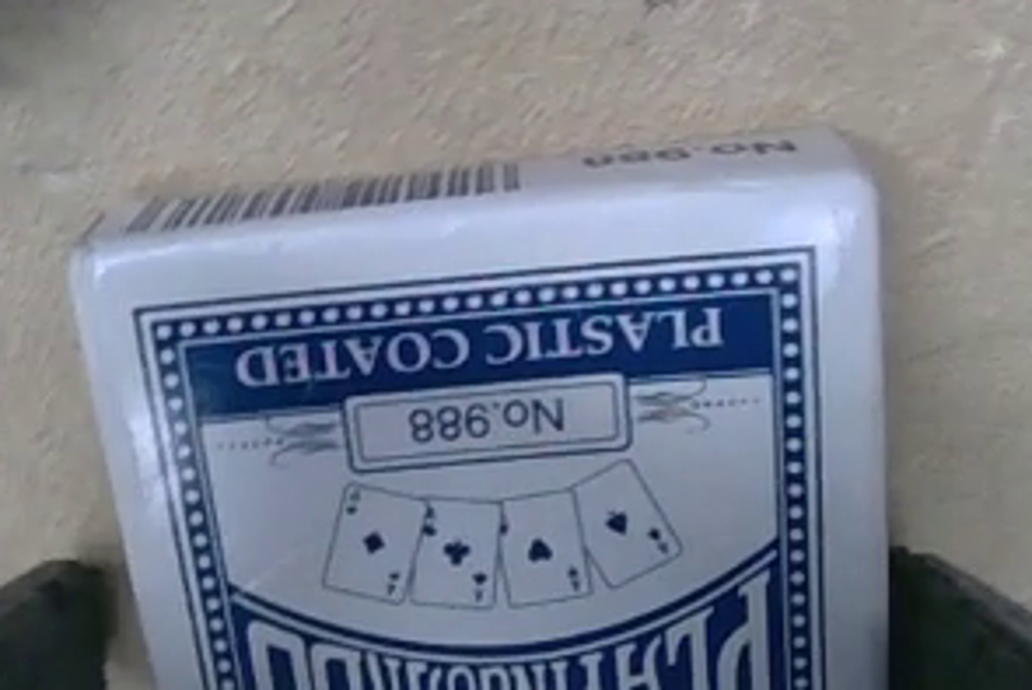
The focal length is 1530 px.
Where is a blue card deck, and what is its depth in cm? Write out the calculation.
Position in the image: (498, 436)
Opposite edges: (159, 682), (882, 604)
Size in pixels = √((882 - 159)² + (682 - 604)²) = 727 px
Real size ≈ 6.3 cm
Distance from the camera = focal length · real size / size in pixels = 1530 · 6.3 / 727 = 13.3 cm
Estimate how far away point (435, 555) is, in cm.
12.8
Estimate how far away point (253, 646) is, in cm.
13.1
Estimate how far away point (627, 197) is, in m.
0.120
